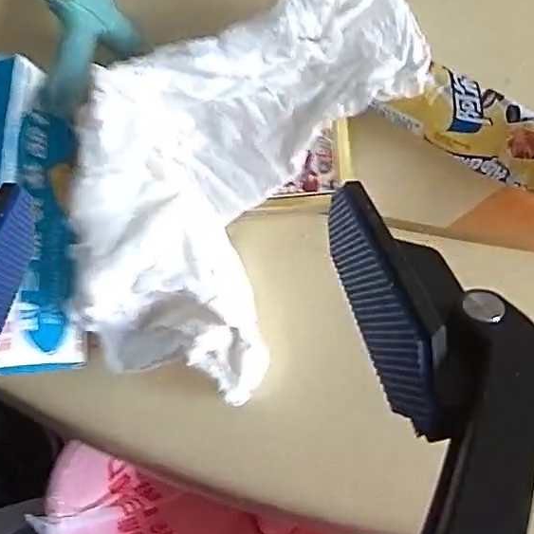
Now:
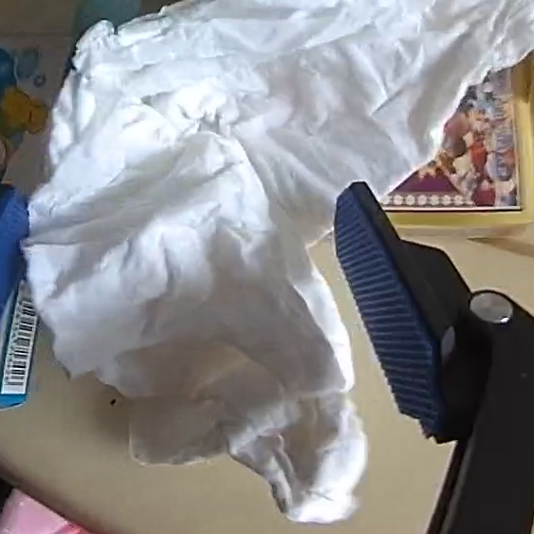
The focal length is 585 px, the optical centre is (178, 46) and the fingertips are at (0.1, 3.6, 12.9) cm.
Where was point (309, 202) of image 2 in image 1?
[221, 201]
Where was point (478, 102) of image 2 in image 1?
[322, 133]
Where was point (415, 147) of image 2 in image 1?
[284, 168]
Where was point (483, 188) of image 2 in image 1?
[309, 179]
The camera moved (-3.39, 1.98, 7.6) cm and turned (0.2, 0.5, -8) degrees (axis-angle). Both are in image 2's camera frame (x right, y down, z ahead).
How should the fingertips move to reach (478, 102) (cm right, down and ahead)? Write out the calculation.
Match in image 1: (322, 133)
Lens distortion: too large to triangulate
Depth ≈ 13.0 cm
Right of the camera ≈ 7.4 cm
Down from the camera ≈ 1.4 cm
From the fingertips = (right, down, depth) - fingertips = (7.4, 1.4, 13.0) - (0.1, 3.6, 12.9) = (7.3, -2.2, 0.1) cm
Would the fingertips close on that exact spot? no
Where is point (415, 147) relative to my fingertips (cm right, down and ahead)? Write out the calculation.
Match in image 1: (284, 168)
Lens distortion: too large to triangulate
Depth ≈ 12.1 cm
Right of the camera ≈ 5.3 cm
Down from the camera ≈ 2.2 cm
From the fingertips = (right, down, depth) - fingertips = (5.3, 2.2, 12.1) - (0.1, 3.6, 12.9) = (5.2, -1.4, -0.8) cm
Would the fingertips close on that exact spot? no
